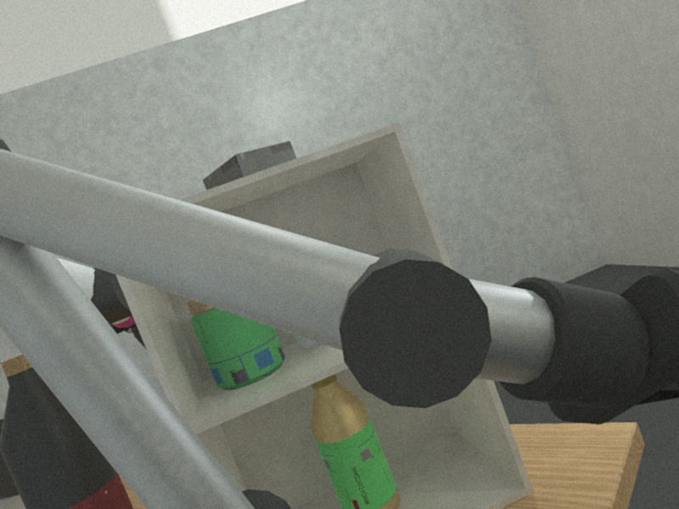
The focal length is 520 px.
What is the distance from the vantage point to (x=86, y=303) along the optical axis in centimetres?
33.4

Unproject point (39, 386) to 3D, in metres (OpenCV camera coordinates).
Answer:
(-0.306, 0.134, 0.530)

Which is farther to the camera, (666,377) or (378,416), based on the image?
(378,416)

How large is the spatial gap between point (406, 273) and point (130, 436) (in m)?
0.210

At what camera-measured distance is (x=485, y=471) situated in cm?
57.6

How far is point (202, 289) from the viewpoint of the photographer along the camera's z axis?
26.2 centimetres

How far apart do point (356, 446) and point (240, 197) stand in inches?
11.50

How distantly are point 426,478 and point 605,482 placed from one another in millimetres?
192

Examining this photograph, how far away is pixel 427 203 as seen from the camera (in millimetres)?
501

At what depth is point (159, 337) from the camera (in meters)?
0.490

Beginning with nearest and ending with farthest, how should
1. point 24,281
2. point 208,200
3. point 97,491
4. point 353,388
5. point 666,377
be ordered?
point 666,377 → point 24,281 → point 208,200 → point 97,491 → point 353,388

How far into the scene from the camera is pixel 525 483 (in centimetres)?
52.1

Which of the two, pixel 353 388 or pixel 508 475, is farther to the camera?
pixel 353 388

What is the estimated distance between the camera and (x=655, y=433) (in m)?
1.737

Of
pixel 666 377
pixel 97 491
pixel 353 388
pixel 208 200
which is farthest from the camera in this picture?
pixel 353 388

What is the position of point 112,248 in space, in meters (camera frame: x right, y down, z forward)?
(-0.118, -0.003, 0.271)

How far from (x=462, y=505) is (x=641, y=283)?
0.350 metres

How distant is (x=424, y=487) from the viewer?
0.589 metres

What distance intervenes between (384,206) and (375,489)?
1.029 feet

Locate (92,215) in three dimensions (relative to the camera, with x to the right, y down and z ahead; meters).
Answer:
(-0.129, -0.021, 0.273)

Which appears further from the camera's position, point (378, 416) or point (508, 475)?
point (378, 416)

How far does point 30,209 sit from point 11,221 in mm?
16

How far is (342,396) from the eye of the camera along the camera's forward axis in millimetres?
563
